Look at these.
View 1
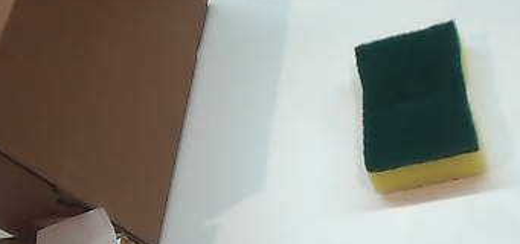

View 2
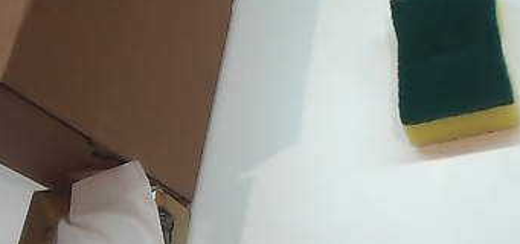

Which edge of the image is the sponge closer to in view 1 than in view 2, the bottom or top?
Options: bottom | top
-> bottom
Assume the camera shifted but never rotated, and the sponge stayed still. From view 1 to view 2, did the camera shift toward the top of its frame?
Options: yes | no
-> no
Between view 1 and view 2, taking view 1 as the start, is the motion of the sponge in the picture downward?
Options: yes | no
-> no
